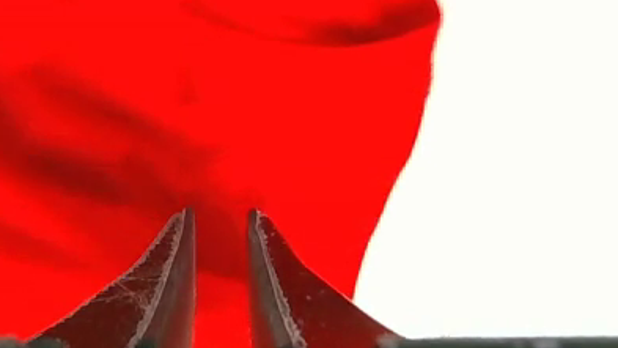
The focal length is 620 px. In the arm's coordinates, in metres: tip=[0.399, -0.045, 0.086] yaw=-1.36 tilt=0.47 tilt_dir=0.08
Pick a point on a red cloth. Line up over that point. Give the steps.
Red cloth: pixel (49, 7)
Spot straight below the gripper: (207, 127)
Error right in the image ≈ -0.048 m
Error up in the image ≈ 0.043 m
Image right, in the arm's axes = (cos(yaw), sin(yaw)) = (cos(-1.36), sin(-1.36)) = (0.209, -0.978)
Image up, in the arm's axes = (-sin(yaw), cos(yaw)) = (0.978, 0.209)
Move = error right × image right + error up × image up = -0.048 × (0.209, -0.978) + 0.043 × (0.978, 0.209) = (0.032, 0.056) m
New position = tip + move = (0.399, -0.045) + (0.032, 0.056) = (0.431, 0.011) m
Length of the move = √(0.032² + 0.056²) = 0.064 m
Lined up before moving (within 0.02 m)? 0.064 ≥ 0.02, so no
